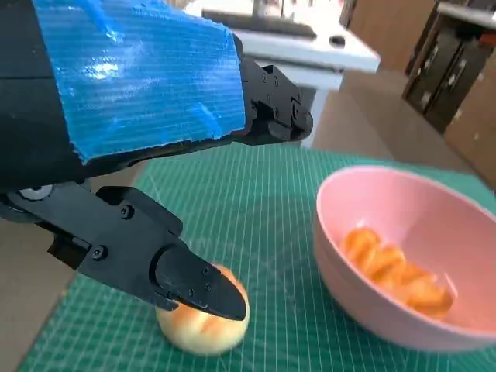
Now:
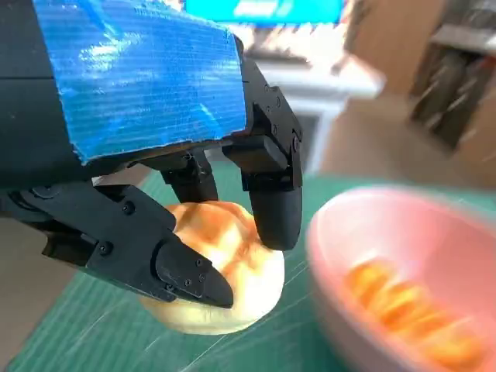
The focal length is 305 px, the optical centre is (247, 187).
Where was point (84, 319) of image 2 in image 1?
hidden
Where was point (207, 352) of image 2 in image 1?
hidden
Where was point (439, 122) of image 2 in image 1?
[431, 99]
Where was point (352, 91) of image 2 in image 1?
[351, 66]
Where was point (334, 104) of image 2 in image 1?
[333, 78]
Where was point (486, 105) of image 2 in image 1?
[480, 83]
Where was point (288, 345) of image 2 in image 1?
[295, 293]
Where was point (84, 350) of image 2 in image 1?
[122, 295]
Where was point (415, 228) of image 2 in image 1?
[407, 197]
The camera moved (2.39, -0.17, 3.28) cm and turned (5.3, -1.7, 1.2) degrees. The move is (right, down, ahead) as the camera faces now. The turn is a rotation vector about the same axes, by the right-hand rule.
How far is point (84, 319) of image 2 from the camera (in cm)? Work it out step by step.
Match in image 1: hidden, so can't triangulate
Depth ≈ 25.7 cm
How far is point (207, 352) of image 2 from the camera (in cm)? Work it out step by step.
Match in image 1: hidden, so can't triangulate
Depth ≈ 24.3 cm
